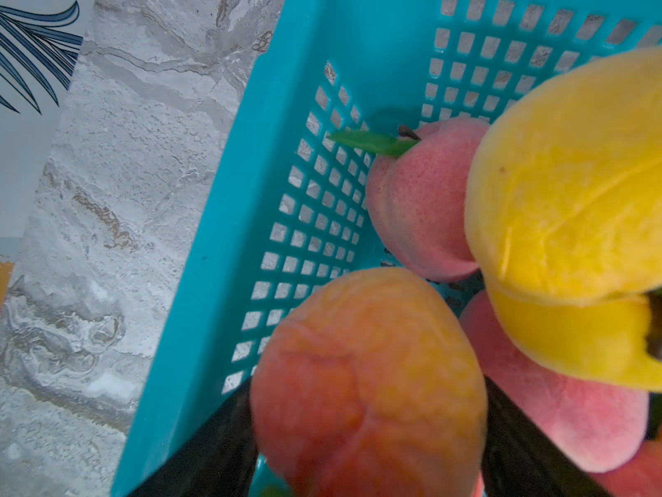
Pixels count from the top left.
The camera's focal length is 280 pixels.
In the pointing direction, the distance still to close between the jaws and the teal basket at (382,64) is 9.1 centimeters.
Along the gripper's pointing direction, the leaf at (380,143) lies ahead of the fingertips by 6.7 centimeters.
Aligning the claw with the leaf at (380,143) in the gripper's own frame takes 0.5 centimeters to the right and 6.6 centimeters up.
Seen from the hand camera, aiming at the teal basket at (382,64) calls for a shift up.
